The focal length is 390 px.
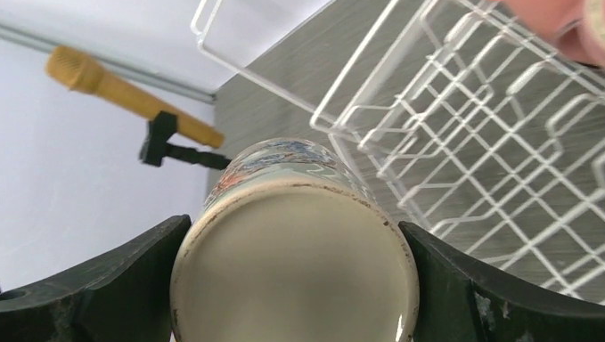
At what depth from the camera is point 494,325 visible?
0.075 m

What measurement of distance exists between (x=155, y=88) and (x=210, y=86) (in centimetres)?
13.4

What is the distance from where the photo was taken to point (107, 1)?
70.2 centimetres

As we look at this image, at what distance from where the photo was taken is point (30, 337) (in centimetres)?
6.0

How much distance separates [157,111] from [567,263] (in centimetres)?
47.2

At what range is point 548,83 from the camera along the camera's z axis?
12.36 inches

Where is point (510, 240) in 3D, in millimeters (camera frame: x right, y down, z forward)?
(173, 58, 318)

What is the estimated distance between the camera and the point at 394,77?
48.7 centimetres

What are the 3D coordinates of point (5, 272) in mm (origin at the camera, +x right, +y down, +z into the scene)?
(-551, 190, 698)

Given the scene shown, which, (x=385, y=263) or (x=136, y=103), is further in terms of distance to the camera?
(x=136, y=103)

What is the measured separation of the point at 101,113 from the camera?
84.8 cm

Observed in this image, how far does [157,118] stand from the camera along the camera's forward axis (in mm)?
508

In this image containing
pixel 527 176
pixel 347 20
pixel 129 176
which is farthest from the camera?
pixel 129 176

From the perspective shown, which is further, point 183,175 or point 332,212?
point 183,175

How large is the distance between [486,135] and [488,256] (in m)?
0.107

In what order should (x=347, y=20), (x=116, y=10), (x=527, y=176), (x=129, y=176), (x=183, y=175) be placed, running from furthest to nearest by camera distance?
(x=183, y=175), (x=129, y=176), (x=116, y=10), (x=347, y=20), (x=527, y=176)

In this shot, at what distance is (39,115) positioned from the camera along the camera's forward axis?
77.5 centimetres

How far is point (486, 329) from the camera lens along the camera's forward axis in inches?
3.06

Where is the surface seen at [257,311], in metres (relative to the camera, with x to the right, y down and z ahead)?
(-0.013, 0.040, 0.107)

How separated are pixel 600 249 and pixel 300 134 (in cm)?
44.2

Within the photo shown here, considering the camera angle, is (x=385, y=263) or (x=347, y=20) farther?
(x=347, y=20)

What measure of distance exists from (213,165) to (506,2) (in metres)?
0.426

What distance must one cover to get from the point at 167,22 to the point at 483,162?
65.1 centimetres
